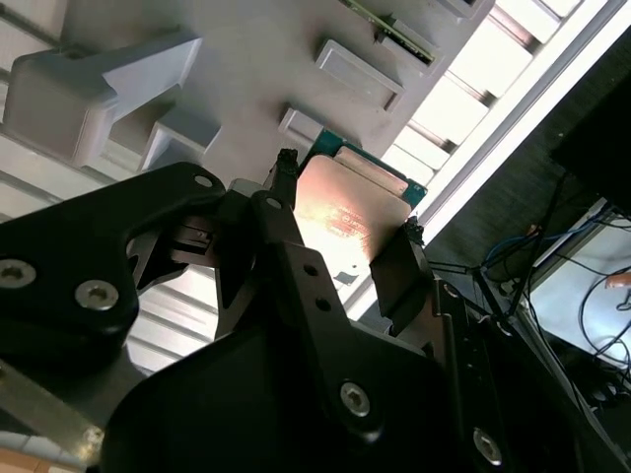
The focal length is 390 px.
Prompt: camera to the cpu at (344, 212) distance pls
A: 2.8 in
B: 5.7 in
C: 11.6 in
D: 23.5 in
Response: B

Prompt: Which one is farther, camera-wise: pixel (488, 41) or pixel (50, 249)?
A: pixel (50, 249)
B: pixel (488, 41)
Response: B

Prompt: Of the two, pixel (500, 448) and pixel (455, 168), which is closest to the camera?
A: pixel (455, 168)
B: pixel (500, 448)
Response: B

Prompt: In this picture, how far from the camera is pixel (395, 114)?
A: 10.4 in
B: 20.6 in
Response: A

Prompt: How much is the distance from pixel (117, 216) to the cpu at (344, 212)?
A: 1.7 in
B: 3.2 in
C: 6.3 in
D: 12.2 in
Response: B

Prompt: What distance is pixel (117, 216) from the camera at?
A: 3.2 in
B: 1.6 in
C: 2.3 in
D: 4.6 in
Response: A

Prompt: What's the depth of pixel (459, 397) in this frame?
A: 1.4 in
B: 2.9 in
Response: B

